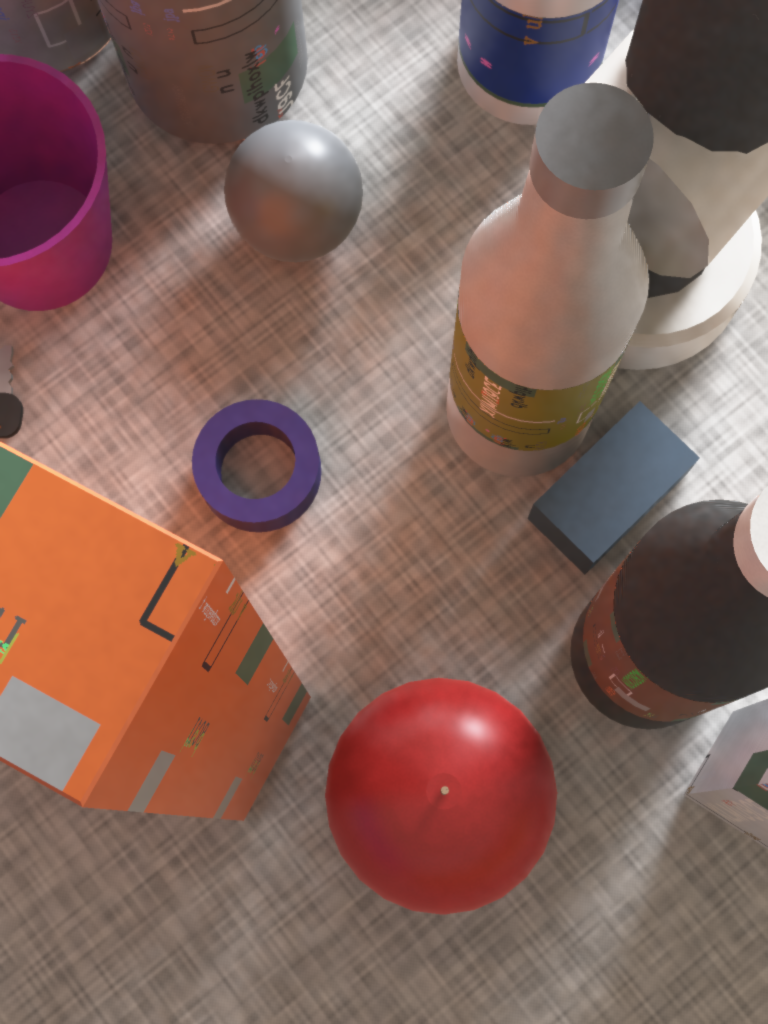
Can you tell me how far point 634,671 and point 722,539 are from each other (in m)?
0.095

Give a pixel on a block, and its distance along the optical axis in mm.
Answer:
(612, 487), 544 mm

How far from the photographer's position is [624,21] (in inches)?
24.38

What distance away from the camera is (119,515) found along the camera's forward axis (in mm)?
278

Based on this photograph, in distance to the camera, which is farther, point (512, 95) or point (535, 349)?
point (512, 95)

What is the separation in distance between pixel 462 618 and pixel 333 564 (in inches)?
2.22

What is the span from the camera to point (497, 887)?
18.92 inches

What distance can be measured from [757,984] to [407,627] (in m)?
0.189

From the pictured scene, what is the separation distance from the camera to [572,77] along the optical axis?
577mm

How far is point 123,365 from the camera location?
0.585 m

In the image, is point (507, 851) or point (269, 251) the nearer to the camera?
point (507, 851)

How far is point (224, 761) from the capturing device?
41.4 cm

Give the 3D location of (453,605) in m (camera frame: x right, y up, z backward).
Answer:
(0.028, -0.038, -0.561)

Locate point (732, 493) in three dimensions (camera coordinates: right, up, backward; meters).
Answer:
(0.143, 0.008, -0.570)

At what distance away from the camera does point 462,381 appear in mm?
504

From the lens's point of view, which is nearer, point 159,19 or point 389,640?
point 159,19

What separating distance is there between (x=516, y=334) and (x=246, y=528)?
175 mm

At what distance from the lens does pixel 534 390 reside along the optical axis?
46.2 centimetres
